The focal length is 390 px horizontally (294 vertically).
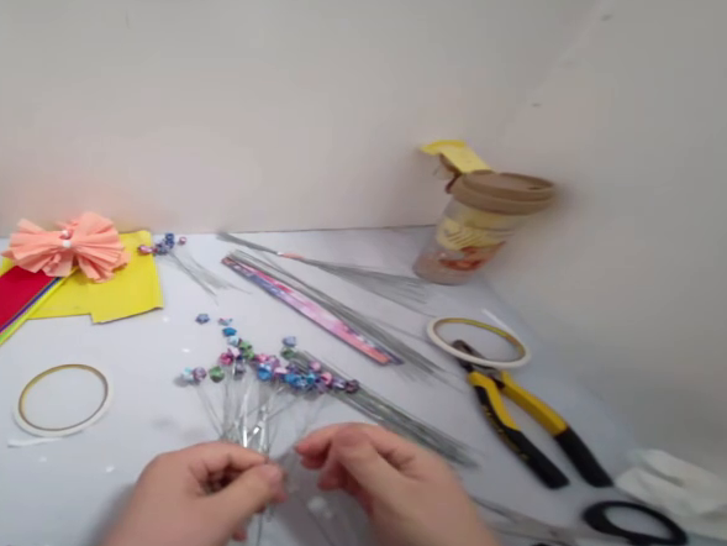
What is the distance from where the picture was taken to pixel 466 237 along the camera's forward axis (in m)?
0.531

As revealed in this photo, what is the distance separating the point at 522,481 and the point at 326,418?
144 millimetres

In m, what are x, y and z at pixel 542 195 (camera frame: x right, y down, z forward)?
(0.161, -0.104, 0.490)

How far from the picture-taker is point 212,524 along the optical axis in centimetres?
20.5

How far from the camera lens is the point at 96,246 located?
0.397m

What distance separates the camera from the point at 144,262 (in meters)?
0.459

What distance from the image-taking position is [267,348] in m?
0.408

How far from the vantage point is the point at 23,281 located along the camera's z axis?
0.355 meters

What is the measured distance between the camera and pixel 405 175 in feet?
2.254

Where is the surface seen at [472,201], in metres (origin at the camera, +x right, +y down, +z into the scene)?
(0.106, -0.104, 0.501)

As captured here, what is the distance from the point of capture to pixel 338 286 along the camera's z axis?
0.534 metres

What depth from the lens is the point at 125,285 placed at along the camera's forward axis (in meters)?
0.418

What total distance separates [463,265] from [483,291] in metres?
0.063

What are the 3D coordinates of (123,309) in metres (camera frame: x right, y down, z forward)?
(-0.261, 0.060, 0.390)

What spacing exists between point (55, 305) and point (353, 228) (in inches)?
18.64

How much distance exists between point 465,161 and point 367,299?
0.244 m

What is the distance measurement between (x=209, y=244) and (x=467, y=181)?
1.066 ft
